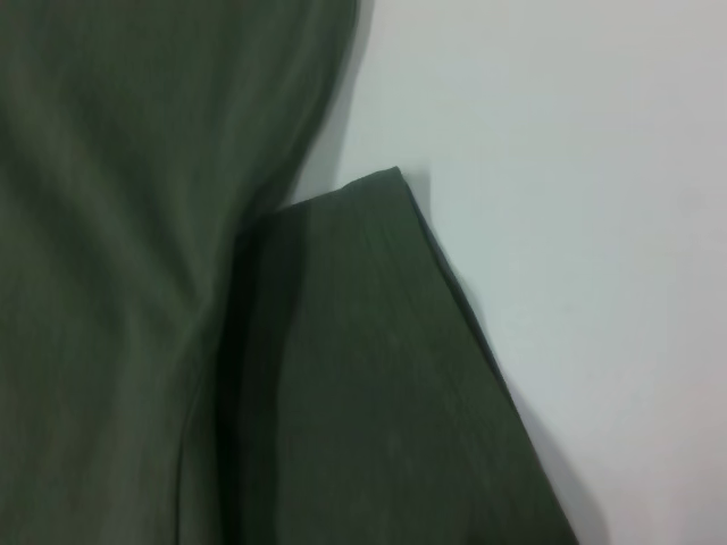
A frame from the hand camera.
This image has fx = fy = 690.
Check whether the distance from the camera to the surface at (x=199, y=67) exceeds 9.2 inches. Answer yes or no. Yes.
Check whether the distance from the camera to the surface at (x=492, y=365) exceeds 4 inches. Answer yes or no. Yes.
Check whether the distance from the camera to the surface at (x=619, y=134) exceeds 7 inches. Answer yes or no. Yes.
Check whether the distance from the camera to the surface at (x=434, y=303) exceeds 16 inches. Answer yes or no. No.
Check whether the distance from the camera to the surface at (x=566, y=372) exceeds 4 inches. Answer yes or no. Yes.
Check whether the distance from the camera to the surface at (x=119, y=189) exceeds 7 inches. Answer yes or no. Yes.
